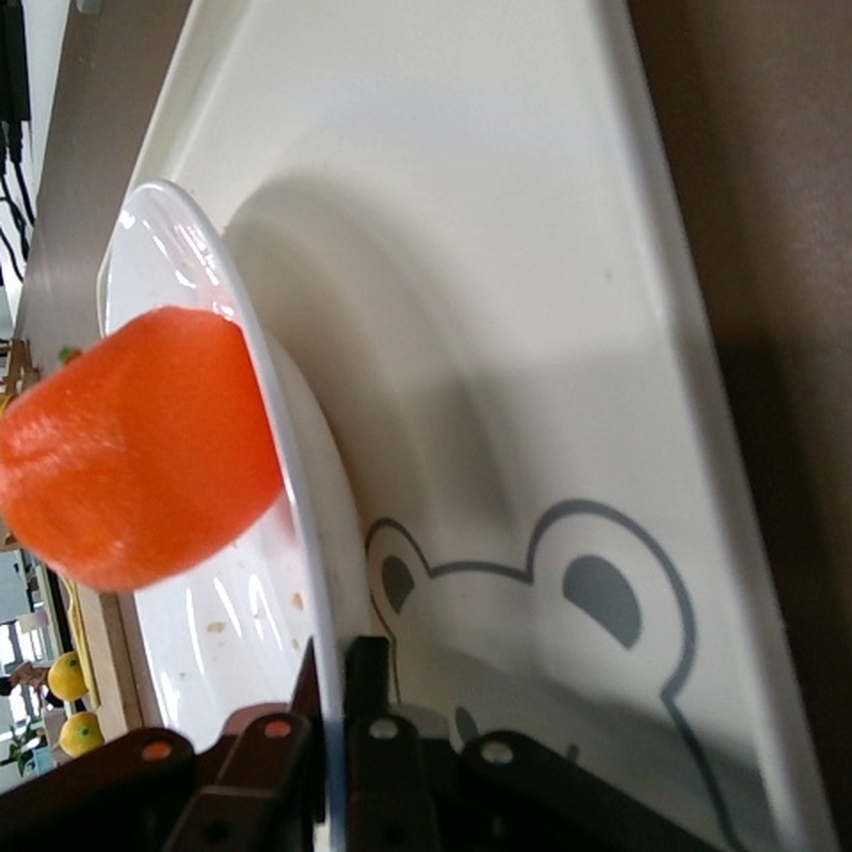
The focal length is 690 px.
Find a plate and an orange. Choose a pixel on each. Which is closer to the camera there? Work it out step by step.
Plate: pixel (228, 625), depth: about 23.9 cm
Orange: pixel (134, 462), depth: about 13.9 cm
Compare the depths: 13.9 < 23.9
Answer: orange
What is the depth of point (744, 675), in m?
0.09
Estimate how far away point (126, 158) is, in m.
0.33
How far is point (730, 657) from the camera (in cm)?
9.5
